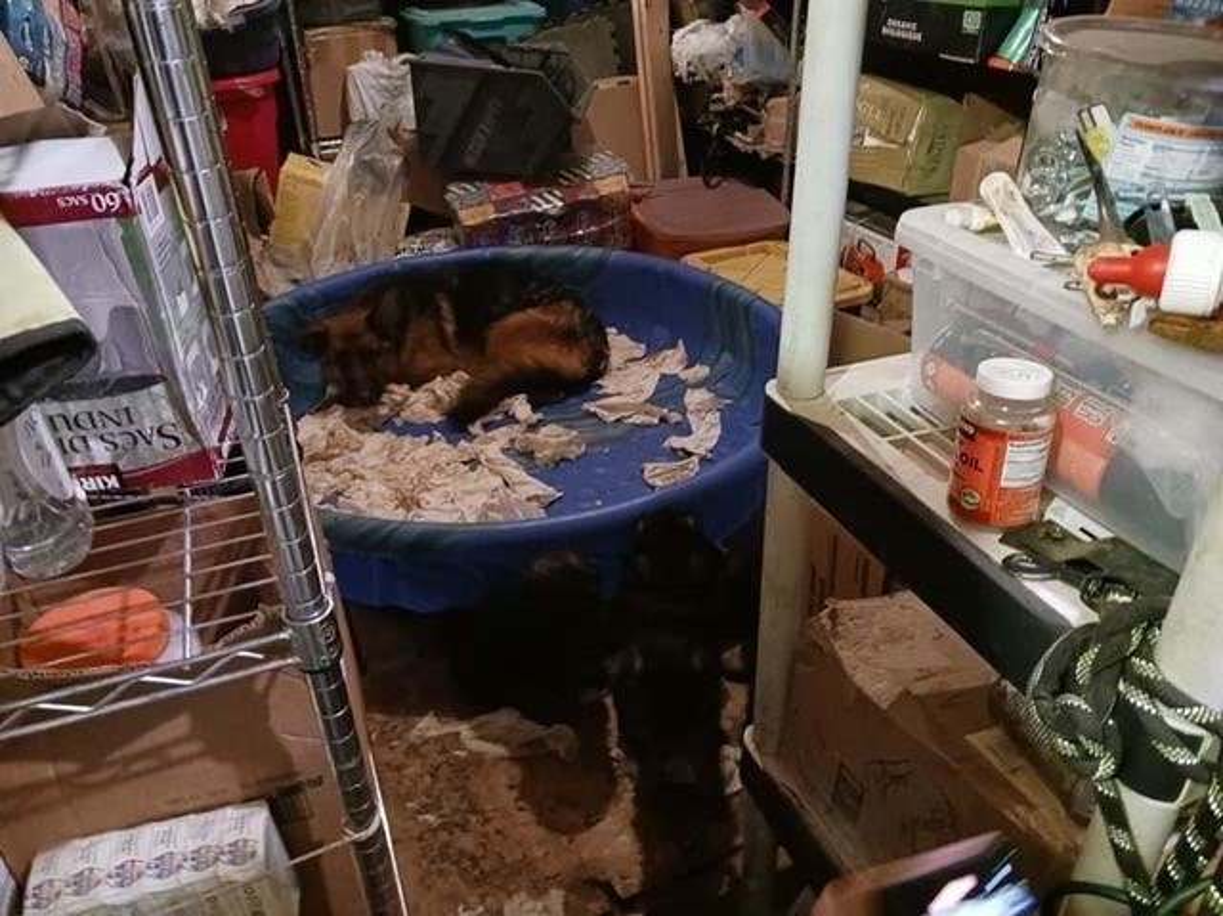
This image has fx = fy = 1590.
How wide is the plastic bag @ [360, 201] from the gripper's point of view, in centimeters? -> 23.2 centimeters
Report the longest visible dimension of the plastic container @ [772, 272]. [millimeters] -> 474 millimeters
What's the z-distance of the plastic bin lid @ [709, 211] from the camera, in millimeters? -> 4151 millimeters
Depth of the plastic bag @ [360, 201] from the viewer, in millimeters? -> 4130 millimeters
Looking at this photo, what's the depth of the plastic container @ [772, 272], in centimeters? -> 389.1 centimeters
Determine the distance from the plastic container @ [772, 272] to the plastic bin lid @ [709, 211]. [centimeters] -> 35.1 centimeters
